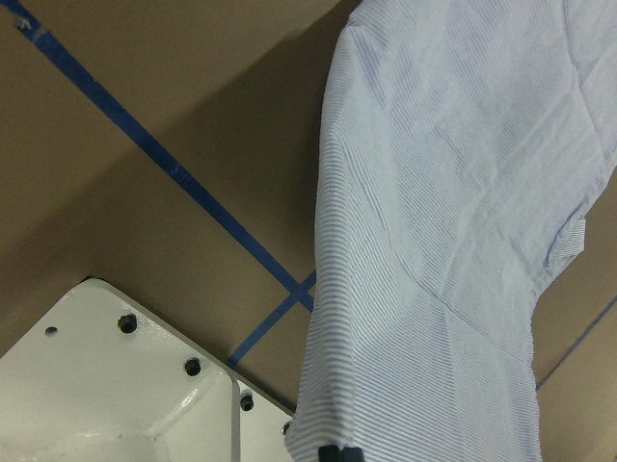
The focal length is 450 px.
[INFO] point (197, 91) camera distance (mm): 272
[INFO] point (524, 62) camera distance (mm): 361
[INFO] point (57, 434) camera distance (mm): 288
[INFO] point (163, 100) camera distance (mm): 266
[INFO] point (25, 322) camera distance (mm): 268
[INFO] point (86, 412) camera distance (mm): 293
